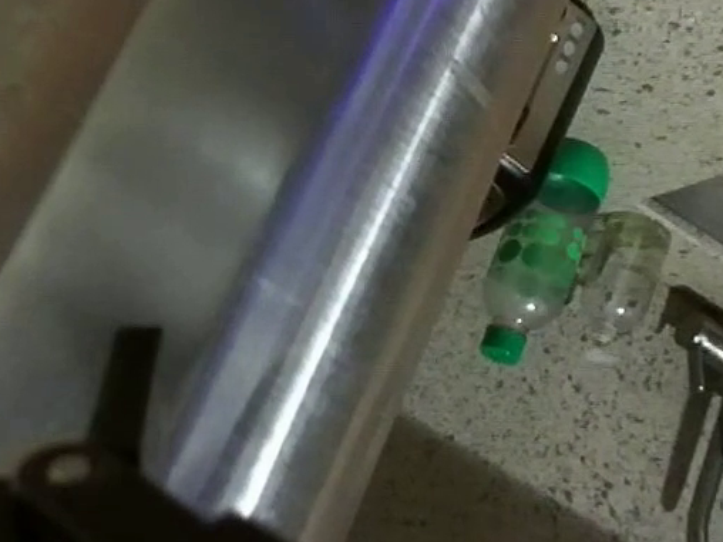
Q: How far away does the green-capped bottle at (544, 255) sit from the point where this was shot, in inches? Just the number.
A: 45.7
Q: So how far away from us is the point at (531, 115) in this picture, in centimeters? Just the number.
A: 95.4
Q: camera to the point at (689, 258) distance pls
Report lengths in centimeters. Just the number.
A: 138.4
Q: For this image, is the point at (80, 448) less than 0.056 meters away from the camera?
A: No
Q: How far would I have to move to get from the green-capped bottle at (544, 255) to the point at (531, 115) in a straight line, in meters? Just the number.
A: 0.245
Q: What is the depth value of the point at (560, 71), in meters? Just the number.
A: 0.975
